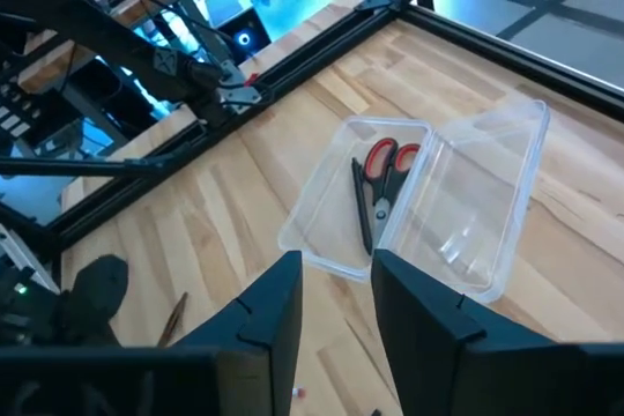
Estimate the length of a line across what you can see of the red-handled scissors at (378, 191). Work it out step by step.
Physical size ~ 5.9 cm
Edge pixels: (354, 181), (396, 199)
Size in pixels = sqrt((396 - 354)**2 + (199 - 181)**2) = 46 px
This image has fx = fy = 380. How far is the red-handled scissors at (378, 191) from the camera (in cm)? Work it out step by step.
Depth = focal length * physical size / size in pixels = 380 * 5.9 / 46 = 48.7 cm
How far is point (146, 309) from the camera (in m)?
0.51
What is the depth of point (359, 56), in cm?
64.6
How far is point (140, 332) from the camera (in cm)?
49.0
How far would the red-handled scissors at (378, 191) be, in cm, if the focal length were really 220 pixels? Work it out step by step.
Depth = focal length * physical size / size in pixels = 220 * 5.9 / 46 = 28.2 cm
